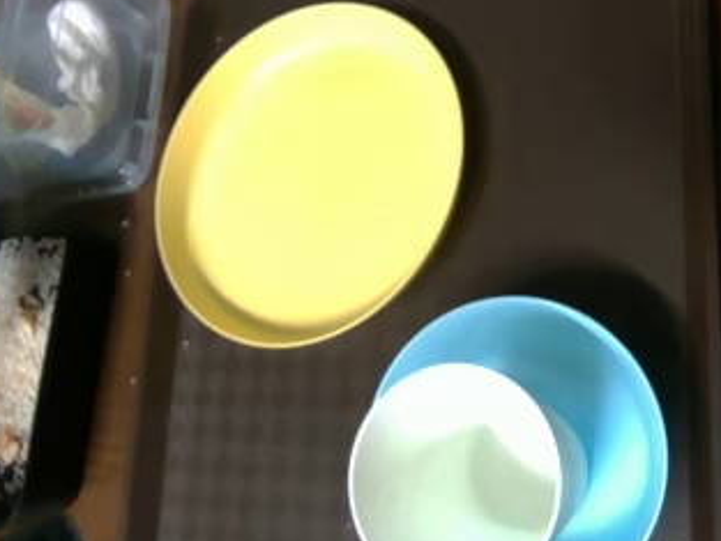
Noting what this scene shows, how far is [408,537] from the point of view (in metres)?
0.258

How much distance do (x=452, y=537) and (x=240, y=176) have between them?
0.245 meters

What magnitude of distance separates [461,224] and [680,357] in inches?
4.70

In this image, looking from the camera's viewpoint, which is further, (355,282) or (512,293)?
(355,282)

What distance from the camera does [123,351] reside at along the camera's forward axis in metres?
0.449

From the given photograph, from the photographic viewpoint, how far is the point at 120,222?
0.474 meters

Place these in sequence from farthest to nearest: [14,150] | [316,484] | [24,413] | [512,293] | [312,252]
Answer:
[24,413]
[14,150]
[312,252]
[316,484]
[512,293]

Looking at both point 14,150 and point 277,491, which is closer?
point 277,491

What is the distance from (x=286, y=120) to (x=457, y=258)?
135 millimetres

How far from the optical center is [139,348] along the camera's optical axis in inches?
17.31

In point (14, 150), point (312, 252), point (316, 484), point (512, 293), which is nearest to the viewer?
point (512, 293)

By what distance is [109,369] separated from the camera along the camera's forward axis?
1.477ft

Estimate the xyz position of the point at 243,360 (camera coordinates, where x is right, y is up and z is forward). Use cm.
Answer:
(-6.1, -4.8, 40.4)

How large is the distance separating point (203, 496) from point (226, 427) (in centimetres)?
3.8

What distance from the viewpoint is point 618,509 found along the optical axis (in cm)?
28.7

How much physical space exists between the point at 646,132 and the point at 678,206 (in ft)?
0.124

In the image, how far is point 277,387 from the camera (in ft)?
1.277

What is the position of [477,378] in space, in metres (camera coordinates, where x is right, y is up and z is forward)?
(0.039, -0.036, 0.245)

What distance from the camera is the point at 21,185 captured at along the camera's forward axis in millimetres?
501

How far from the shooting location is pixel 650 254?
0.310 meters

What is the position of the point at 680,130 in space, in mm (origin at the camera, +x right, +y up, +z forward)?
(140, 61, 316)

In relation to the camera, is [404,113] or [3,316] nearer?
[404,113]

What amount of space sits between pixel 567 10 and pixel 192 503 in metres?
0.314
